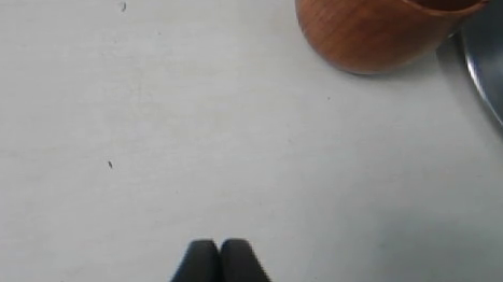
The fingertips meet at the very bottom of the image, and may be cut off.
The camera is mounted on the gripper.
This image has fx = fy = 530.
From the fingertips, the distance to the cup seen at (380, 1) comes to 14.3 cm.
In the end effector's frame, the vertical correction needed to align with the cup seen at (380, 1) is 4.9 cm up.
